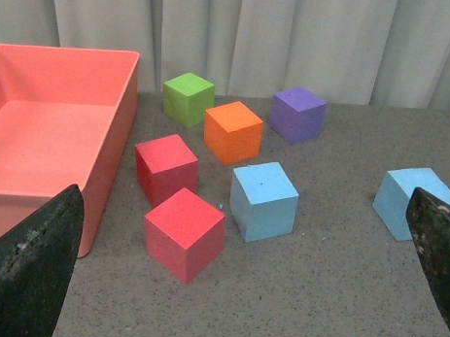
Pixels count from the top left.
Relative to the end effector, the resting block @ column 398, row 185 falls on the right.
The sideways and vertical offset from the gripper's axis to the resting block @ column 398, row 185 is 21.3 cm right and 21.5 cm down.
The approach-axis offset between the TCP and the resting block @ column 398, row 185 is 27.7 cm.
